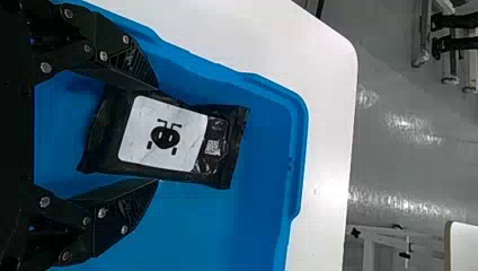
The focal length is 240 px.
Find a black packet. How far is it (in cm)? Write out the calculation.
Pixel: (160, 138)
Edges: (91, 128), (239, 146)
Size in the image = √((239 − 91)² + (146 − 128)²) = 149 px
Physical size ≈ 13.7 cm
Depth = focal length × physical size ÷ size in the image = 240 × 13.7 ÷ 149 = 22.1 cm
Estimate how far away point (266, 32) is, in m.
0.334
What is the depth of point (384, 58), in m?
2.034
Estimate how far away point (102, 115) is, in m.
0.198
